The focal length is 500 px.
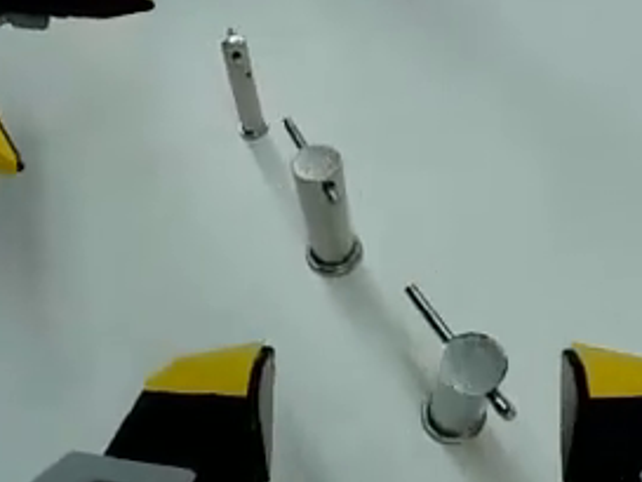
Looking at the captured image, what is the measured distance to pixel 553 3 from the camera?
35.0 centimetres

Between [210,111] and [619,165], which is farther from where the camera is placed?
[210,111]

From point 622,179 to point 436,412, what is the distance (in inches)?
6.70

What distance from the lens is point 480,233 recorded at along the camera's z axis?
0.234 m

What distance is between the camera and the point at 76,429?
19.7 cm

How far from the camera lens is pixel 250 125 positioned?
0.285 metres

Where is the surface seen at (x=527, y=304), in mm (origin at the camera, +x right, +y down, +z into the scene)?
(91, 31, 209)

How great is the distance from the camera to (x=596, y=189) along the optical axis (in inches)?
9.41

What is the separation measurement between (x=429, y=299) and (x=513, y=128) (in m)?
0.124

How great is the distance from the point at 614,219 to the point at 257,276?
0.596 feet

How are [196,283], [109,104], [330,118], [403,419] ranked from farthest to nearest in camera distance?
[109,104] → [330,118] → [196,283] → [403,419]

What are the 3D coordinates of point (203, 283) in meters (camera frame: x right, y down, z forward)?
(-0.057, 0.022, 0.237)

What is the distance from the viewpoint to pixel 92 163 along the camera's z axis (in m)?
0.293

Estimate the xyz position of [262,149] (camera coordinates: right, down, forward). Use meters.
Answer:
(-0.034, -0.052, 0.284)

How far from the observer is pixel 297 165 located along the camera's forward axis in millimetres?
187

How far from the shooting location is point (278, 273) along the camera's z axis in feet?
0.772

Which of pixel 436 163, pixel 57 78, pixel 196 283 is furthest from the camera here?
pixel 57 78

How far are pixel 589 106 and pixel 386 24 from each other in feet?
0.540

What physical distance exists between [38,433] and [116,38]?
325mm

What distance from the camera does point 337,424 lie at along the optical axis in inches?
7.55

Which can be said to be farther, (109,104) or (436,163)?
(109,104)

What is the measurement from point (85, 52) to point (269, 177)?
9.43 inches

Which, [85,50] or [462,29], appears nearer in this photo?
[462,29]
